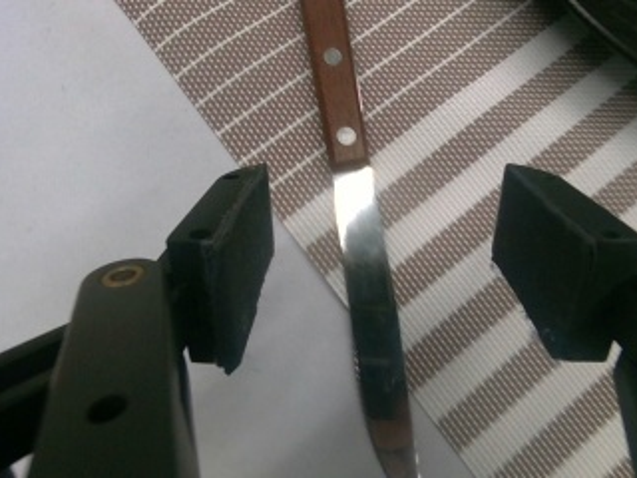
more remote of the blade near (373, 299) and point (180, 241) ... the blade near (373, 299)
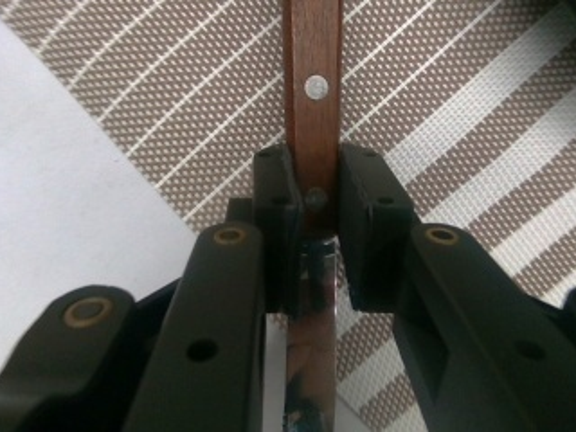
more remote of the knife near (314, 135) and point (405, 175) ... point (405, 175)
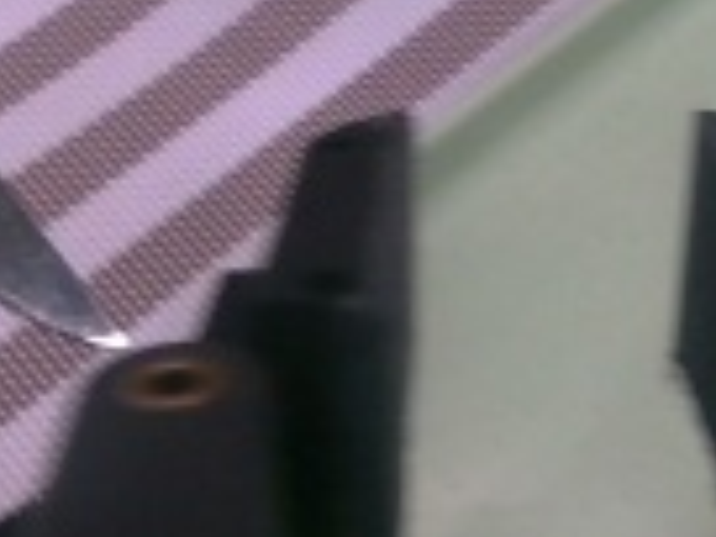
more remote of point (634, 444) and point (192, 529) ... point (634, 444)
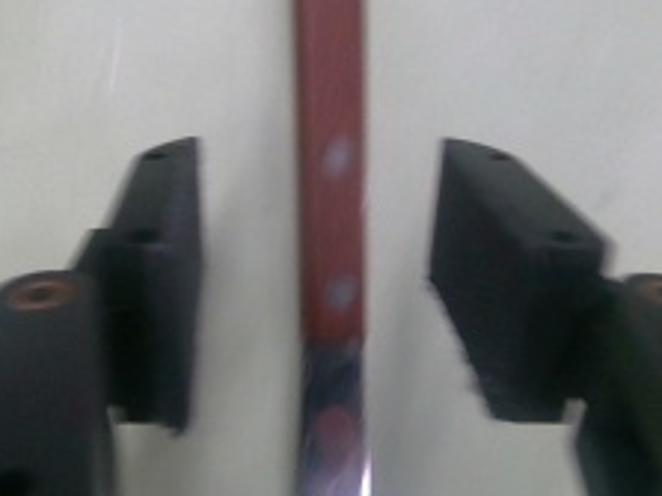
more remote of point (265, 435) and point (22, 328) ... point (265, 435)
